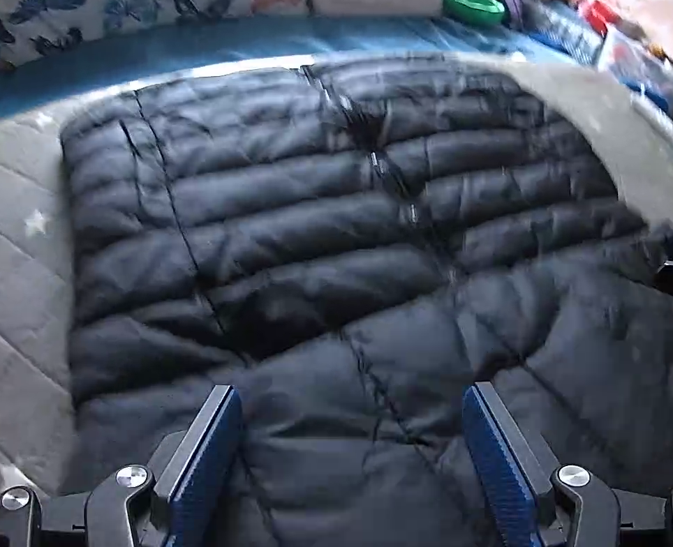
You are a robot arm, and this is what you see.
**Question:** Point to the blue sheet. If something is missing from the image, reply "skip".
**Answer:** (226, 45)

**Question:** Point to the black puffer coat. If something is missing from the image, reply "skip".
**Answer:** (335, 240)

**Question:** distance from camera to point (535, 460)?
**Answer:** The z-distance from the camera to point (535, 460) is 3.2 in.

**Question:** Point (86, 478) — depth?
**Answer:** In camera coordinates, point (86, 478) has a depth of 5.6 in.

